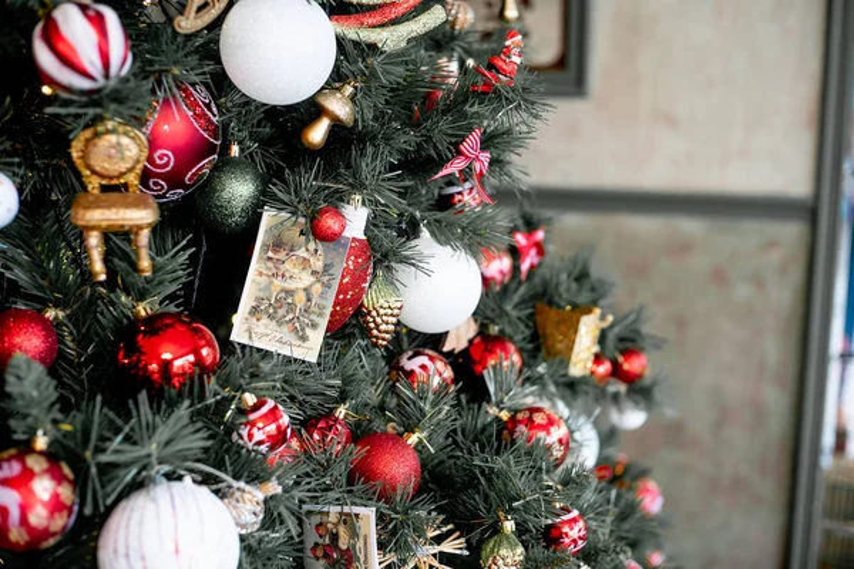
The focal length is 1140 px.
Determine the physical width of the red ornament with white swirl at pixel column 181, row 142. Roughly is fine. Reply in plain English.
The width of the red ornament with white swirl at pixel column 181, row 142 is 61 mm.
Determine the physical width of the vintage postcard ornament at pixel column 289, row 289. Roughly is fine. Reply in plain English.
The width of the vintage postcard ornament at pixel column 289, row 289 is 78 mm.
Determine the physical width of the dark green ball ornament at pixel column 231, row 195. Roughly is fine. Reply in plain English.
The width of the dark green ball ornament at pixel column 231, row 195 is 69 mm.
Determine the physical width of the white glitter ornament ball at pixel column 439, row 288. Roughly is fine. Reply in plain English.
The width of the white glitter ornament ball at pixel column 439, row 288 is 80 mm.
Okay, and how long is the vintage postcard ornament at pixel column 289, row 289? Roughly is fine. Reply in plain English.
The estimate for the length of the vintage postcard ornament at pixel column 289, row 289 is 118 mm.
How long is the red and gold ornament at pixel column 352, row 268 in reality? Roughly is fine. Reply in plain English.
In real life, the red and gold ornament at pixel column 352, row 268 is about 117 mm long.
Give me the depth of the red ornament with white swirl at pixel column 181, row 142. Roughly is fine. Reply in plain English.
The depth of the red ornament with white swirl at pixel column 181, row 142 is 941 mm.
